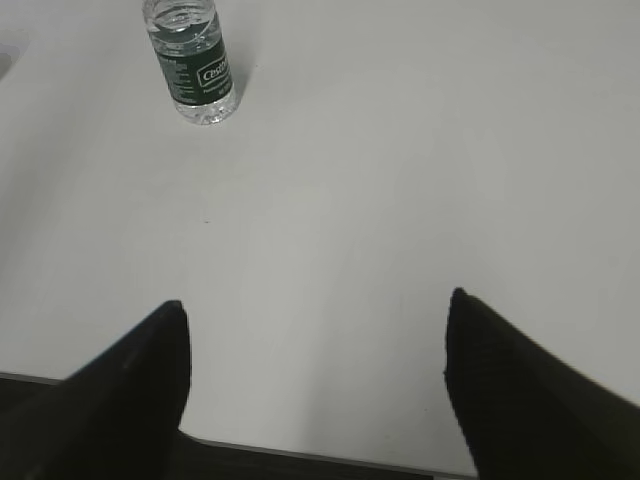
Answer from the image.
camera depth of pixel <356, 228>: 0.408 metres
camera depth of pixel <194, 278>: 0.384 metres
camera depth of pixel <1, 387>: 0.340 metres
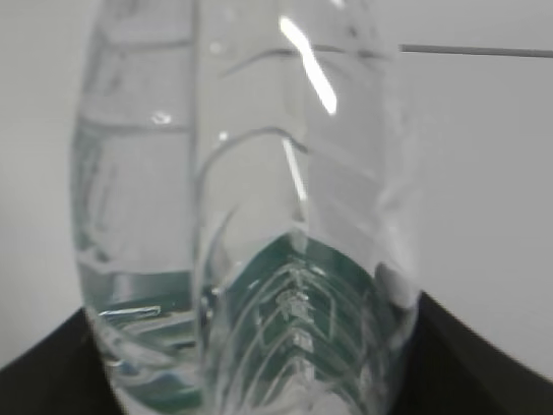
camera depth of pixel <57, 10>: 0.262 metres
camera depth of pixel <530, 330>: 0.340 metres
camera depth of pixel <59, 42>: 0.266 metres
